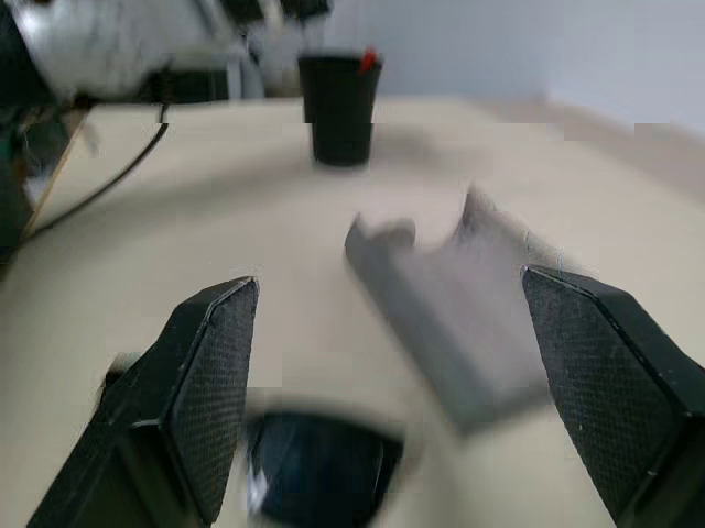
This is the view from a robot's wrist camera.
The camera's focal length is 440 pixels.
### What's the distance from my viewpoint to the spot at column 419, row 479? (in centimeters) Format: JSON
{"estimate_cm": 18.3}

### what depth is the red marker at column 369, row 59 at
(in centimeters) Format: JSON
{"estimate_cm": 40.9}

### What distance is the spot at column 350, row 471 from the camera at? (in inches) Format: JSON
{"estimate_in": 6.6}

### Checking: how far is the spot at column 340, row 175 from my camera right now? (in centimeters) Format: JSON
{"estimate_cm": 43.0}

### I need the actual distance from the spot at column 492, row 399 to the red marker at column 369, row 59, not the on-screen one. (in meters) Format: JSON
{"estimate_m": 0.338}

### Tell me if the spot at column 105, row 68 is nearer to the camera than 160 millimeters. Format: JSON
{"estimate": false}

